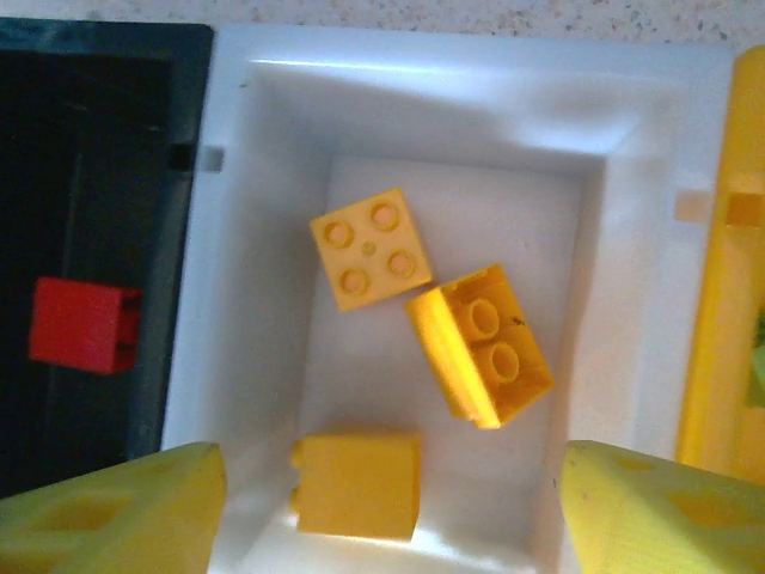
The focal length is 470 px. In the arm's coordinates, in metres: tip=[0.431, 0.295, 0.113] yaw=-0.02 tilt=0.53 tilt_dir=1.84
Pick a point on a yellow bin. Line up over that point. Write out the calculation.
Yellow bin: at (717, 323)
Where the gripper would land: (428, 392)
Error right in the image ≈ 0.067 m
Error up in the image ≈ 0.027 m
Image right, in the arm's axes = (cos(yaw), sin(yaw)) = (cos(-0.02), sin(-0.02)) = (1.000, -0.020)
Image up, in the arm's axes = (-sin(yaw), cos(yaw)) = (0.020, 1.000)
Move = error right · image right + error up · image up = 0.067 · (1.000, -0.020) + 0.027 · (0.020, 1.000) = (0.068, 0.026) m
New position = tip + move = (0.431, 0.295) + (0.068, 0.026) = (0.499, 0.321) m
Distance to move = √(0.068² + 0.026²) = 0.073 m
Lined up already (within 0.02 m)? 0.073 ≥ 0.02, so no
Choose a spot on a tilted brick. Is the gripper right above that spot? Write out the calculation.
Tilted brick: at (482, 344)
Where the gripper would land: (428, 392)
Error right in the image ≈ 0.021 m
Error up in the image ≈ 0.019 m
Image right, in the arm's axes = (cos(yaw), sin(yaw)) = (cos(-0.02), sin(-0.02)) = (1.000, -0.020)
Image up, in the arm's axes = (-sin(yaw), cos(yaw)) = (0.020, 1.000)
Move = error right · image right + error up · image up = 0.021 · (1.000, -0.020) + 0.019 · (0.020, 1.000) = (0.021, 0.019) m
New position = tip + move = (0.431, 0.295) + (0.021, 0.019) = (0.452, 0.314) m
Distance to move = √(0.021² + 0.019²) = 0.028 m
Lined up (within 0.02 m)? 0.028 ≥ 0.02, so no
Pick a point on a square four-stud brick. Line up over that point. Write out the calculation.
Square four-stud brick: at (369, 248)
Where the gripper would land: (428, 392)
Error right in the image ≈ -0.014 m
Error up in the image ≈ 0.051 m
Image right, in the arm's axes = (cos(yaw), sin(yaw)) = (cos(-0.02), sin(-0.02)) = (1.000, -0.020)
Image up, in the arm's axes = (-sin(yaw), cos(yaw)) = (0.020, 1.000)
Move = error right · image right + error up · image up = -0.014 · (1.000, -0.020) + 0.051 · (0.020, 1.000) = (-0.013, 0.051) m
New position = tip + move = (0.431, 0.295) + (-0.013, 0.051) = (0.418, 0.346) m
Distance to move = √((-0.013)² + 0.051²) = 0.053 m
Lined up already (within 0.02 m)? 0.053 ≥ 0.02, so no
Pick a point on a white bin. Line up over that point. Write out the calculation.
White bin: at (227, 239)
Where the gripper would land: (428, 392)
Error right in the image ≈ -0.044 m
Error up in the image ≈ 0.049 m
Image right, in the arm's axes = (cos(yaw), sin(yaw)) = (cos(-0.02), sin(-0.02)) = (1.000, -0.020)
Image up, in the arm's axes = (-sin(yaw), cos(yaw)) = (0.020, 1.000)
Move = error right · image right + error up · image up = -0.044 · (1.000, -0.020) + 0.049 · (0.020, 1.000) = (-0.043, 0.050) m
New position = tip + move = (0.431, 0.295) + (-0.043, 0.050) = (0.388, 0.345) m
Distance to move = √((-0.043)² + 0.050²) = 0.066 m
Lined up already (within 0.02 m)? 0.066 ≥ 0.02, so no
